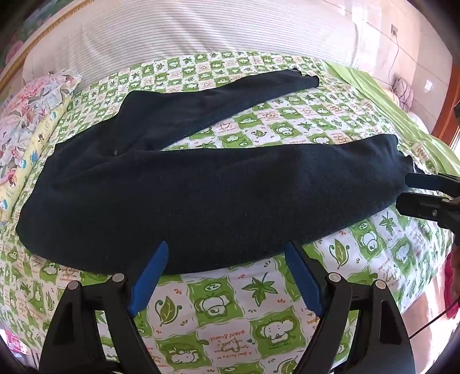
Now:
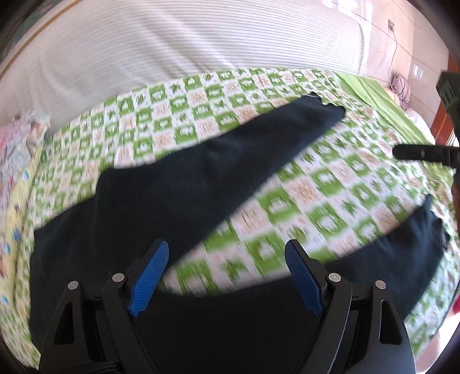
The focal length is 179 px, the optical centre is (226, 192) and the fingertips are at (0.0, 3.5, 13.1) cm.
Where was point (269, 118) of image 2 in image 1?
[253, 78]
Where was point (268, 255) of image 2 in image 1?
[233, 140]
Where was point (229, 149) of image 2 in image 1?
[220, 94]
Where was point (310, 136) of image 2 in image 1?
[283, 90]
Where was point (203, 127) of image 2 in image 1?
[204, 84]
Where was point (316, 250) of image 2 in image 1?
[271, 142]
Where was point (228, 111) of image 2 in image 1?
[225, 76]
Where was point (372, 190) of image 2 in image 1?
[331, 123]
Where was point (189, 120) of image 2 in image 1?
[194, 80]
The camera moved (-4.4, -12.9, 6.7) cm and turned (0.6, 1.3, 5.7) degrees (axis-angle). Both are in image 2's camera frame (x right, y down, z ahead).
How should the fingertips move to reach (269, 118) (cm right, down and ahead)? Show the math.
Same point in image 1: (253, 78)
Lens distortion: too large to triangulate
Depth by eye ≈ 28.3 cm
Right of the camera ≈ 7.5 cm
Down from the camera ≈ -12.9 cm
From the fingertips = (right, down, depth) − fingertips = (7.5, -12.9, 28.3) − (0.0, 3.5, 13.1) = (7.5, -16.4, 15.2) cm
Would closing now pinch that exact spot? no
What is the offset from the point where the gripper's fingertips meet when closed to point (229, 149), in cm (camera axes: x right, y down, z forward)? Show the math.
Same point in image 1: (220, 94)
Lens distortion: too large to triangulate
Depth by eye ≈ 25.6 cm
Right of the camera ≈ 0.4 cm
Down from the camera ≈ -6.3 cm
From the fingertips = (right, down, depth) − fingertips = (0.4, -6.3, 25.6) − (0.0, 3.5, 13.1) = (0.4, -9.8, 12.5) cm
Would closing now pinch that exact spot? no
